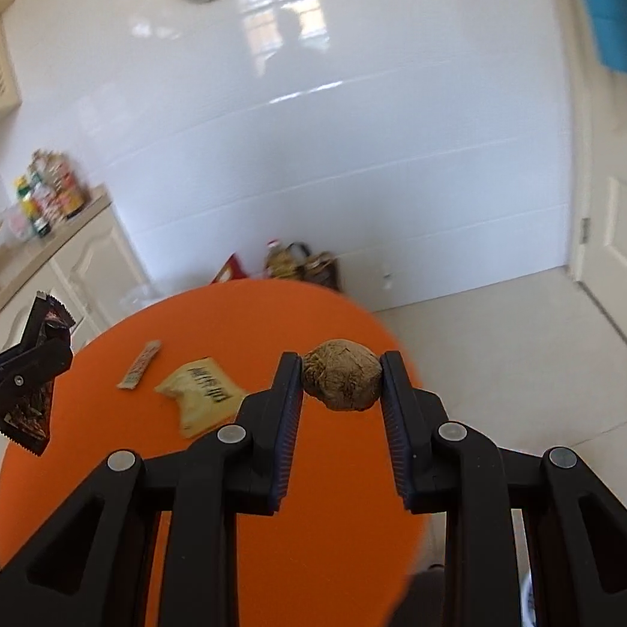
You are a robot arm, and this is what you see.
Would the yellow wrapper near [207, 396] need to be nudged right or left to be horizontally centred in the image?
right
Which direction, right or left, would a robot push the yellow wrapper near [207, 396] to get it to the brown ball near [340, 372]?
right
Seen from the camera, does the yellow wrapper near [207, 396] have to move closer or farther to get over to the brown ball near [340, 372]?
closer
